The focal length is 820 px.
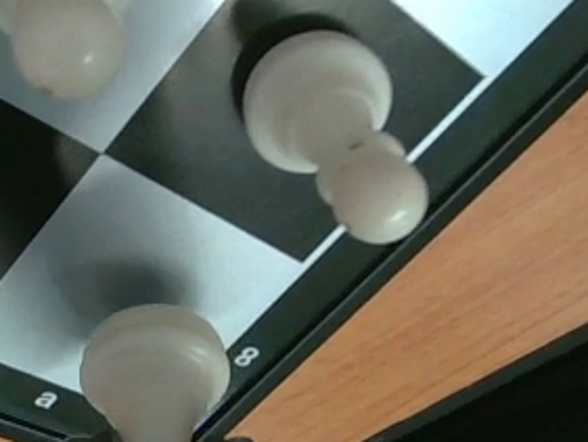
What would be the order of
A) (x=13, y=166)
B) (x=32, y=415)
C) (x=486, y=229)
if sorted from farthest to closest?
1. (x=486, y=229)
2. (x=32, y=415)
3. (x=13, y=166)

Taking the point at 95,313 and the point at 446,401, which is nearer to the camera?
the point at 95,313

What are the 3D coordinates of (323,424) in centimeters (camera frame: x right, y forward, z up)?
(0.5, 15.6, -3.8)

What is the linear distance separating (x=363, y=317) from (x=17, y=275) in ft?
0.214

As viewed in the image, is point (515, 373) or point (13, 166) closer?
point (13, 166)

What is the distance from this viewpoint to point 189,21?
8.2 cm

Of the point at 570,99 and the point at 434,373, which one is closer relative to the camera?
the point at 570,99

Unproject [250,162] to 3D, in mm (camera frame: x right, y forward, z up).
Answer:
(-5, 95, 7)

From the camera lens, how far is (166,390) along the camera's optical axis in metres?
0.095

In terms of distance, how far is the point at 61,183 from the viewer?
0.088 m

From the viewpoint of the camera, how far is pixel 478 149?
4.13 inches

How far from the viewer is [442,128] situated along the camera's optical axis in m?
0.101

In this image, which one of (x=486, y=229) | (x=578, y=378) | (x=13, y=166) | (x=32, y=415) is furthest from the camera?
(x=578, y=378)

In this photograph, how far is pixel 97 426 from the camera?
11.5 cm

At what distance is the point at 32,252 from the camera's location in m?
0.093

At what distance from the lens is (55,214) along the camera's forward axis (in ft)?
0.298

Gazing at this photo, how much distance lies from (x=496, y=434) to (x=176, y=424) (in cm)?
12.1

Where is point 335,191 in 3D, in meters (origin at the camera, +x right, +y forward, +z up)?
(0.004, 0.077, 0.003)

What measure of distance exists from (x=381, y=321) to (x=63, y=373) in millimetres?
59

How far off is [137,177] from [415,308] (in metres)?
0.068

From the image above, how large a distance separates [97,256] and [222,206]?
0.016m

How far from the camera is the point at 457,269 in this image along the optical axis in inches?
5.57
